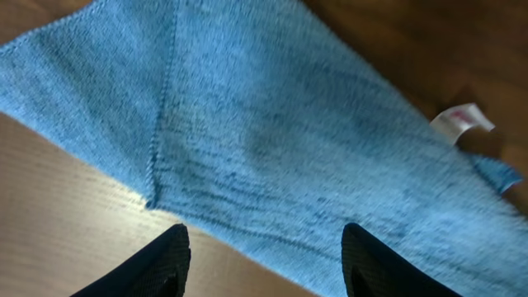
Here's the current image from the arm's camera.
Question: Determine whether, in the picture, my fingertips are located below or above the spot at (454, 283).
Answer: The fingertips appear above the spot at (454, 283) in the picture.

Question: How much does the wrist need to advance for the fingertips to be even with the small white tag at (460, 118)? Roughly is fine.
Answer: Approximately 0.08 m.

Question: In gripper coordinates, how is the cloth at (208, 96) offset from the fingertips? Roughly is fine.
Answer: 0.03 m to the left, 0.04 m up and 0.07 m forward in the gripper frame.

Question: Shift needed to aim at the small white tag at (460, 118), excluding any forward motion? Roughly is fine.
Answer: The offset is 0.12 m to the right and 0.02 m up.

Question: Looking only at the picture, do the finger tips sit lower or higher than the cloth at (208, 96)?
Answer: In the picture, the finger tips appear lower than the cloth at (208, 96).

